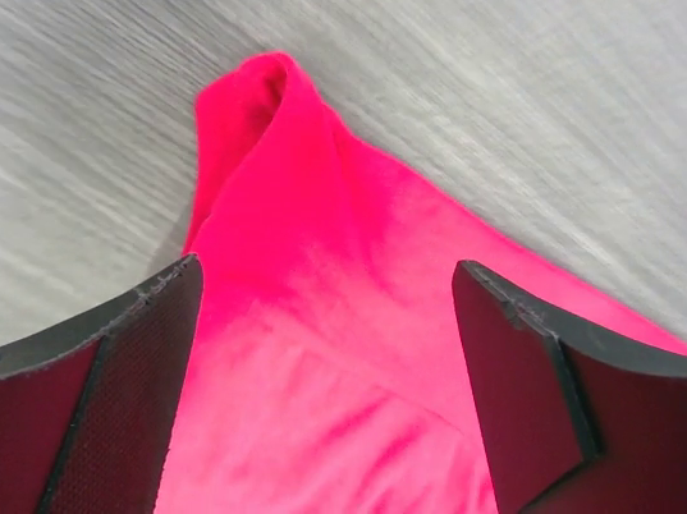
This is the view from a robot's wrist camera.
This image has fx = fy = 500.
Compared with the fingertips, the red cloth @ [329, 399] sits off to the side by 0.3cm to the left.
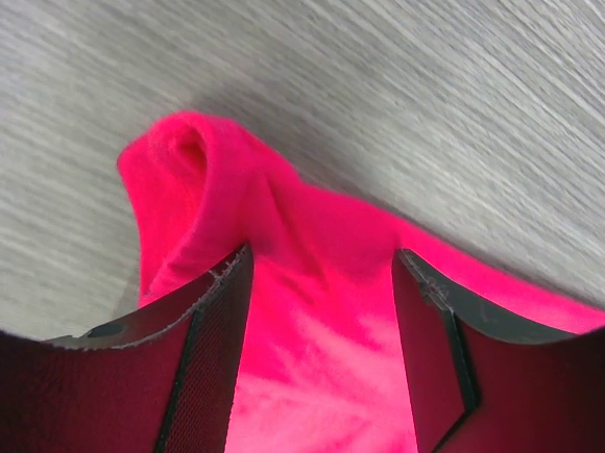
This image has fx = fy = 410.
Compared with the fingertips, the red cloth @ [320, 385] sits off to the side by 0.3cm to the left.
